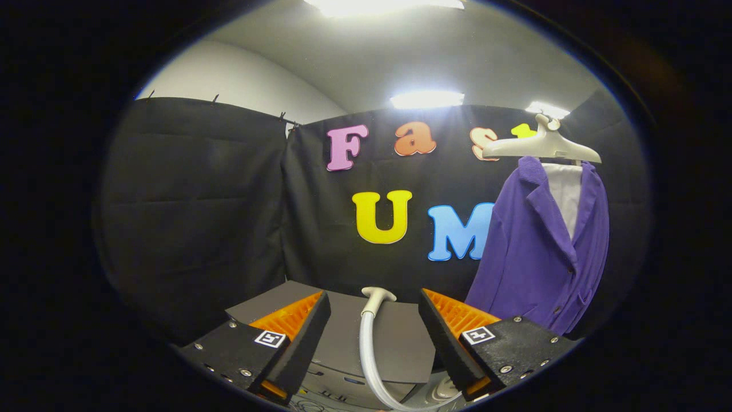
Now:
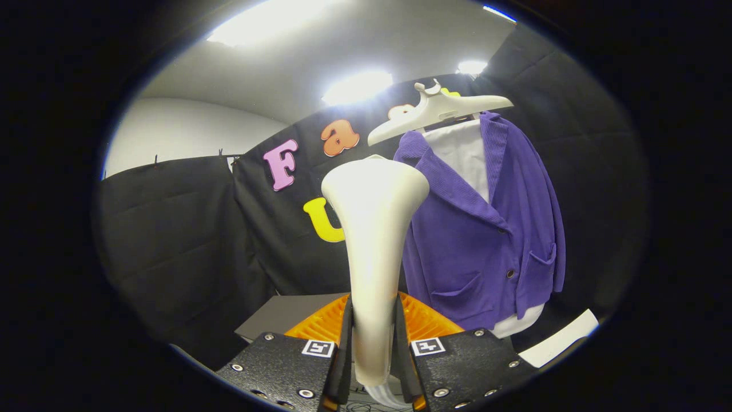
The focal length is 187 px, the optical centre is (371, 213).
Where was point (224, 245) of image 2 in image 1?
[249, 208]
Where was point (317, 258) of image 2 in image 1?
[345, 253]
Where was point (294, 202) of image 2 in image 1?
[344, 189]
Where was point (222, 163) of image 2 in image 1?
[280, 126]
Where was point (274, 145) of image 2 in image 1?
[342, 125]
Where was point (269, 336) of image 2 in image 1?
on the gripper
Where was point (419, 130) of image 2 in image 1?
[536, 159]
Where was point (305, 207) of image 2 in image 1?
[355, 197]
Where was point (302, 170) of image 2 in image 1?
[365, 159]
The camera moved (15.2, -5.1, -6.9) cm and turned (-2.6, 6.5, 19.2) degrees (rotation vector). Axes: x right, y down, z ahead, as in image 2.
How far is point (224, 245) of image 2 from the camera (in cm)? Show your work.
Match in image 1: (249, 208)
Lens distortion: too large to triangulate
Depth by eye ≈ 85.1 cm
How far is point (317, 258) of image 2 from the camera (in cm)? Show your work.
Match in image 1: (345, 253)
Lens distortion: too large to triangulate
Depth by eye ≈ 103.1 cm
